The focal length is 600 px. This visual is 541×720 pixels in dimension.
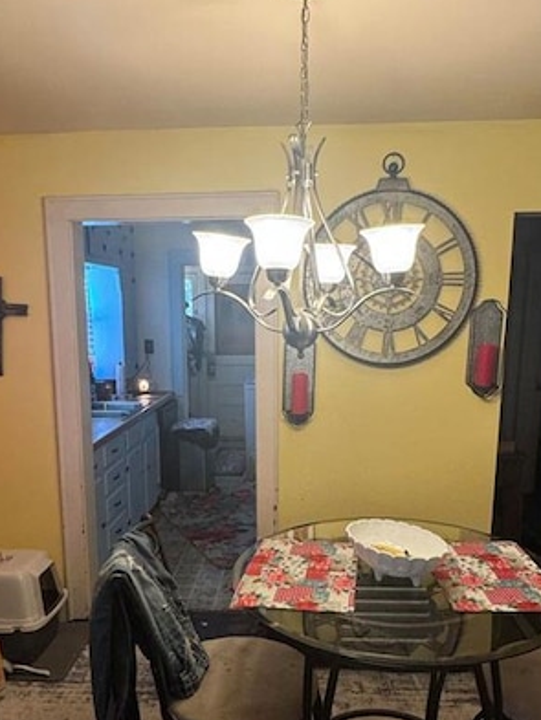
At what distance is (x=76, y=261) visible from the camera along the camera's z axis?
9.53 ft

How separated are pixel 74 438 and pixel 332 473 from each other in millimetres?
1301

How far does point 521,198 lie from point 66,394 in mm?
2308

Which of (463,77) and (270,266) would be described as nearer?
(270,266)

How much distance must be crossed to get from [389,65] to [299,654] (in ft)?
6.41

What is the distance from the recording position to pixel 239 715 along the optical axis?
4.94 ft

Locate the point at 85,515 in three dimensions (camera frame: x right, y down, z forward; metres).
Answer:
(-0.95, 0.82, 2.97)

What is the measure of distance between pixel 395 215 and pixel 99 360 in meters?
2.73

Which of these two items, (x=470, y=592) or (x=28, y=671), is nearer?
(x=470, y=592)

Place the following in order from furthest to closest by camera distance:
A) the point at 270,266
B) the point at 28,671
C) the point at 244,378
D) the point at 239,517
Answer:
the point at 244,378, the point at 239,517, the point at 28,671, the point at 270,266

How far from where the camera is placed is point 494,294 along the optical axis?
9.13 feet

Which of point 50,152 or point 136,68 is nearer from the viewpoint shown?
point 136,68

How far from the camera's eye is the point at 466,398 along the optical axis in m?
2.83

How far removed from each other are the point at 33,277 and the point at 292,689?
7.24 feet

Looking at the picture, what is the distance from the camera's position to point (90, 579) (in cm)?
299

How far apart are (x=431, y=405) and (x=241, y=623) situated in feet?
4.86

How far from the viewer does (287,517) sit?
2.91m

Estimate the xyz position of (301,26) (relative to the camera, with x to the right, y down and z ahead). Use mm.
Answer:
(88, -940, 1827)

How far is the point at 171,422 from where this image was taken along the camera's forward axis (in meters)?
5.13

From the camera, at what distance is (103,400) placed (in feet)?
14.9

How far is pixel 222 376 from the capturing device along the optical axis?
5.85m

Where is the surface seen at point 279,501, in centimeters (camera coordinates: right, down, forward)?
(4, 73, 292)

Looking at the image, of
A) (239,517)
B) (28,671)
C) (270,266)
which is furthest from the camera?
(239,517)
